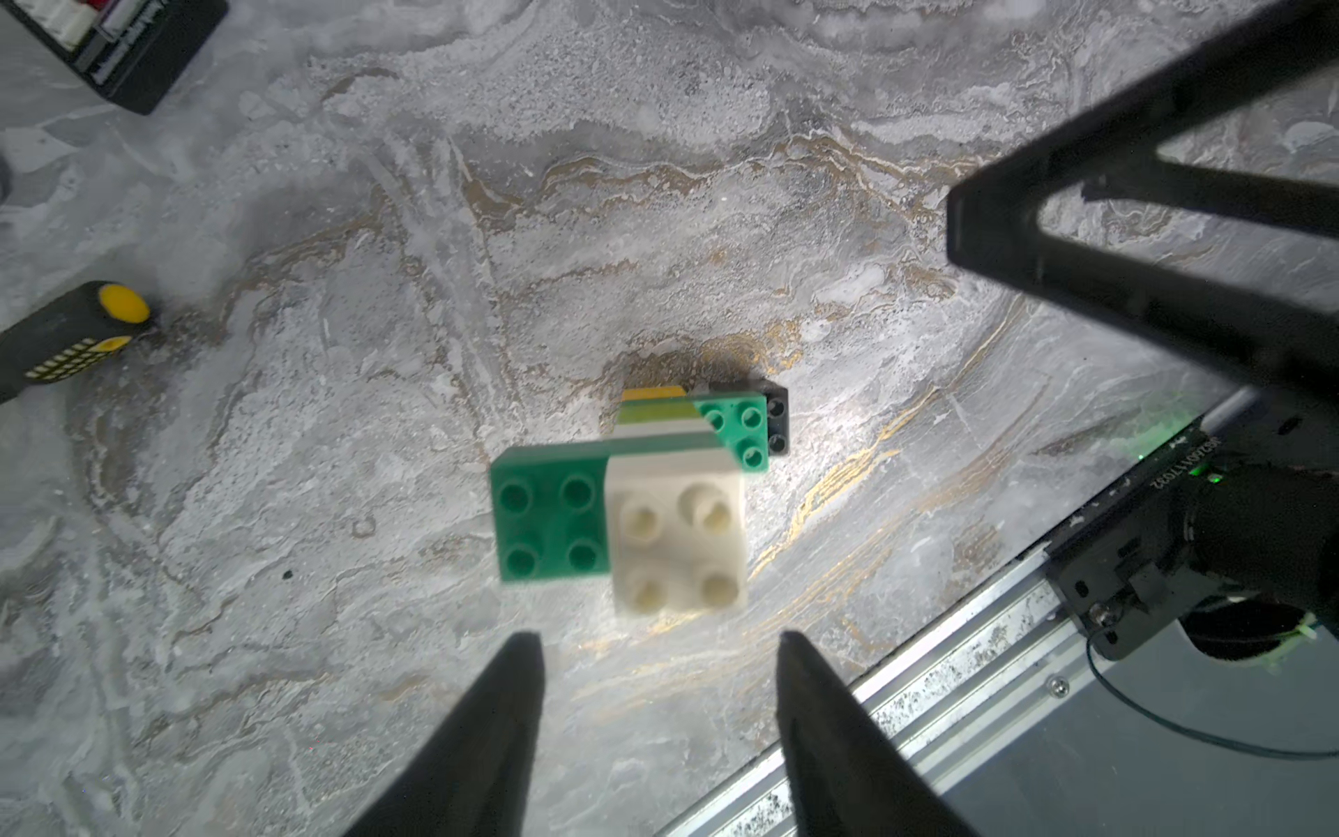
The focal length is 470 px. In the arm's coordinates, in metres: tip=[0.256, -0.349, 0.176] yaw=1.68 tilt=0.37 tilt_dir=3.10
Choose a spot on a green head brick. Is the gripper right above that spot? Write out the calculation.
Green head brick: pixel (732, 411)
Where the gripper would land: (642, 461)
Offset right in the image ≈ 0.042 m
Offset up in the image ≈ 0.031 m
Image right, in the arm's axes = (cos(yaw), sin(yaw)) = (cos(1.68), sin(1.68)) = (-0.109, 0.994)
Image up, in the arm's axes = (-sin(yaw), cos(yaw)) = (-0.994, -0.109)
Move = offset right × image right + offset up × image up = 0.042 × (-0.109, 0.994) + 0.031 × (-0.994, -0.109) = (-0.035, 0.038) m
New position = tip + move = (0.256, -0.349) + (-0.035, 0.038) = (0.221, -0.311) m
Distance to move = √((-0.035)² + 0.038²) = 0.052 m
Lined up (within 0.02 m)? 0.052 ≥ 0.02, so no
